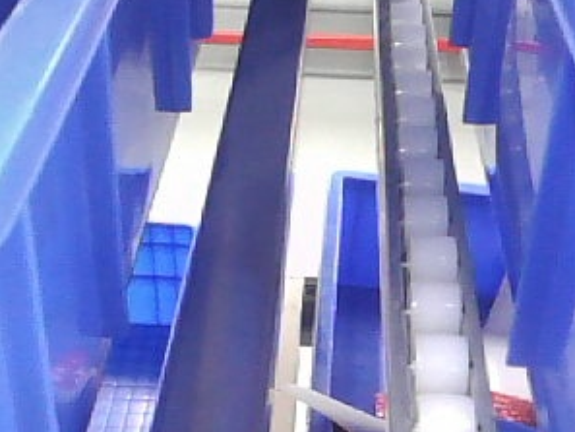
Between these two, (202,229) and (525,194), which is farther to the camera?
(202,229)

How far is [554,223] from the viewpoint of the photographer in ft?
1.09

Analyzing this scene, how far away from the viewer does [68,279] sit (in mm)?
293

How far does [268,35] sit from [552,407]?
338 millimetres

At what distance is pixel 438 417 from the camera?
378mm

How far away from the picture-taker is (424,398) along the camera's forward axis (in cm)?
38.8

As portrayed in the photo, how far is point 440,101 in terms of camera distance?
0.60 metres

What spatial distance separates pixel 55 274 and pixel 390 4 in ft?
1.58

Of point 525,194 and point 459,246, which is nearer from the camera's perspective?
point 525,194

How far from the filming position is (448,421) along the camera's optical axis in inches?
14.80

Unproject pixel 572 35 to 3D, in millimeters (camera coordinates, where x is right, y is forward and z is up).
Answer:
(76, 266, 48)

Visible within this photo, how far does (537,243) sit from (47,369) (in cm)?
17.8

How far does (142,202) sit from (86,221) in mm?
120

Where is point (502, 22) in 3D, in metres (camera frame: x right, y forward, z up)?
(0.104, 0.475, 0.094)

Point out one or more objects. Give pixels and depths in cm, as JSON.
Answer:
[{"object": "dark bar", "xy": [242, 221], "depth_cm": 43.2}]

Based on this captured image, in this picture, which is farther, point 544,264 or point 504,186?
point 504,186

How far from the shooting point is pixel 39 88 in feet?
0.69

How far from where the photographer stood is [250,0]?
25.44 inches
